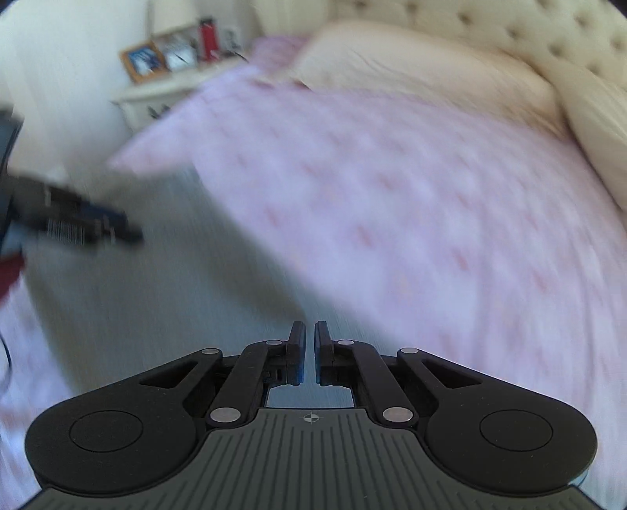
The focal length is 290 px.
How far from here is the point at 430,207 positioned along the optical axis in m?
0.282

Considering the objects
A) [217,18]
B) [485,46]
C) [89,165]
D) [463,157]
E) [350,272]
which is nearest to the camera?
[350,272]

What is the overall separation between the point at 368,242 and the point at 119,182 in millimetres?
338

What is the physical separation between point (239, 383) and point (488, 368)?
0.608 feet

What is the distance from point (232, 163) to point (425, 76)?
456mm

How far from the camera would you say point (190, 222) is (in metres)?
0.273

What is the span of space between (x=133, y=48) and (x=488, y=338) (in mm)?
1381

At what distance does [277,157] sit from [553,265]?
1.141 ft

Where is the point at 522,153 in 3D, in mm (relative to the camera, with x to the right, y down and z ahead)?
(347, -178, 362)

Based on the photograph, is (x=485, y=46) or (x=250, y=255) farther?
(x=485, y=46)

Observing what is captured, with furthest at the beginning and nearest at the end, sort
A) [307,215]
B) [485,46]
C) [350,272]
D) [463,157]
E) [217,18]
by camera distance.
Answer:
[217,18] > [485,46] > [463,157] > [307,215] > [350,272]

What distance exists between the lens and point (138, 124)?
3.124ft

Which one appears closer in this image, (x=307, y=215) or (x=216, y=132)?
(x=307, y=215)

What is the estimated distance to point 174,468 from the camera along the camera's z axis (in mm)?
39

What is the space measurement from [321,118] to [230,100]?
23.7 cm

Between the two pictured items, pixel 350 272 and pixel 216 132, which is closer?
pixel 350 272

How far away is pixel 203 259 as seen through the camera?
24.5 cm

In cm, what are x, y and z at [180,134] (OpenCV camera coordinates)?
(-23.0, -22.5, 44.5)

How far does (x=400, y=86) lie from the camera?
515mm

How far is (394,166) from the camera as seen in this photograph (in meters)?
0.329

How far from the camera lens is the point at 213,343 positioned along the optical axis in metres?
0.181

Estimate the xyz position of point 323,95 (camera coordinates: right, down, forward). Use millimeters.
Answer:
(24, -322, 503)

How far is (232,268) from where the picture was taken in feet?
0.783
